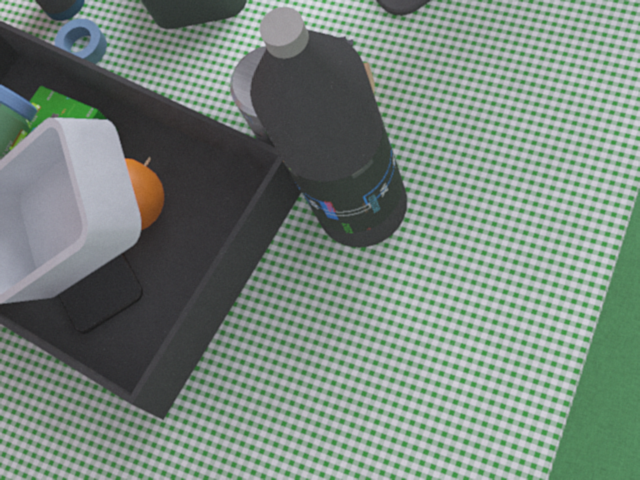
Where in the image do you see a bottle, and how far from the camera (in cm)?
(328, 130), 69.9 cm

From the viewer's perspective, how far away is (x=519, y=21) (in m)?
0.963

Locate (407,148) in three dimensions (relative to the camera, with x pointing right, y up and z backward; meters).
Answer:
(0.084, 0.088, -0.940)

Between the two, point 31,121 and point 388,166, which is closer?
point 388,166

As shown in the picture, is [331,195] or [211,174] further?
[211,174]

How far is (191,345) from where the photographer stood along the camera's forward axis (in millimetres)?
880

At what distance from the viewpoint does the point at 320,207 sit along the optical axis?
0.836 metres

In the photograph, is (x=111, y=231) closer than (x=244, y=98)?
Yes

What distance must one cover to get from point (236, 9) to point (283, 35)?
0.407 m

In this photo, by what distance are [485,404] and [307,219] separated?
244mm

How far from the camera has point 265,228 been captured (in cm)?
91.0

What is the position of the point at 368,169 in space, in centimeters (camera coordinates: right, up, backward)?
(3.9, 5.6, -78.0)

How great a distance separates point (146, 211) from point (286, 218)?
133 mm

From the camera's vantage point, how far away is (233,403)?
88.8 cm

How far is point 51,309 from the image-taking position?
3.143ft

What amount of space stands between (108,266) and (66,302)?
0.175 feet

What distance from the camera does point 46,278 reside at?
0.839 metres

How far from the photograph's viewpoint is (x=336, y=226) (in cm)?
87.0
